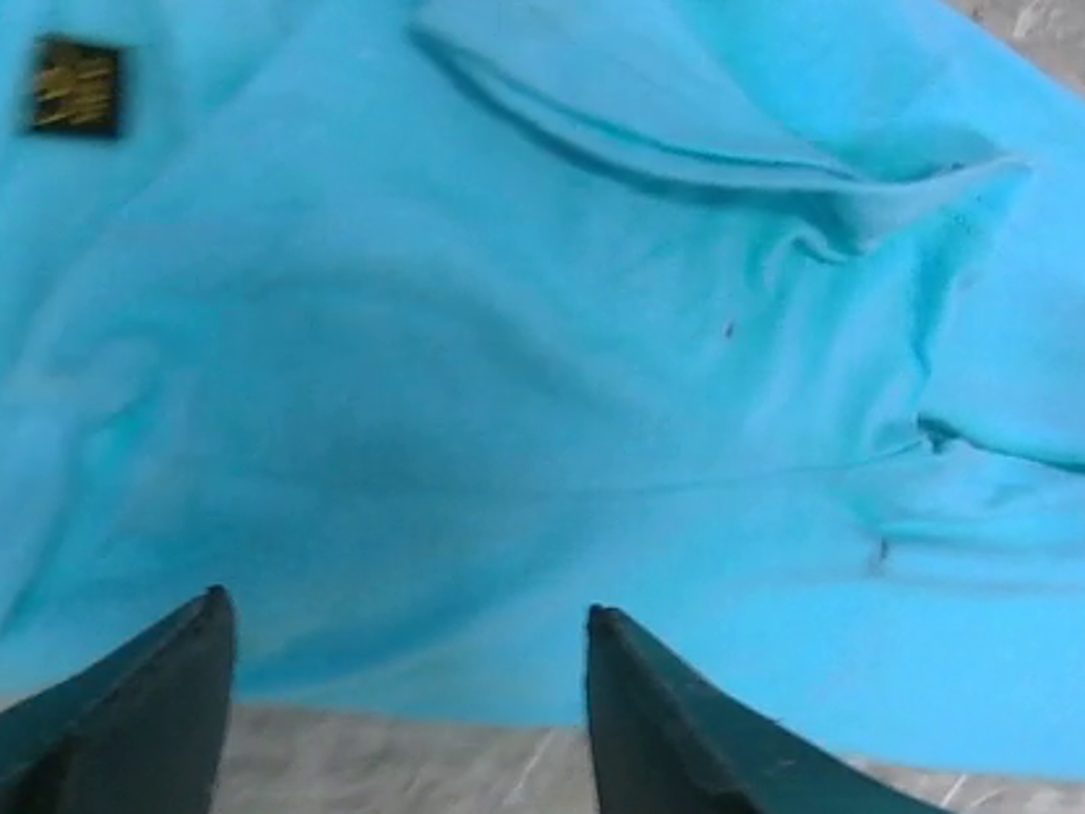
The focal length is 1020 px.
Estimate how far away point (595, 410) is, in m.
0.228
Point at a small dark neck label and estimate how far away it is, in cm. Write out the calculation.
Pixel: (76, 76)
Edges: (74, 133), (82, 42)
Span in the image = √((82 - 74)² + (133 - 42)²) = 91 px
Actual span ≈ 1.5 cm
Depth = focal length · actual span / span in the image = 1020 · 1.5 / 91 = 16.8 cm
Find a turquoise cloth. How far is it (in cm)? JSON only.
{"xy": [559, 241], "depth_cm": 21.3}
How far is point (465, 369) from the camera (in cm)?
21.4
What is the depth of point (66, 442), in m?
0.187
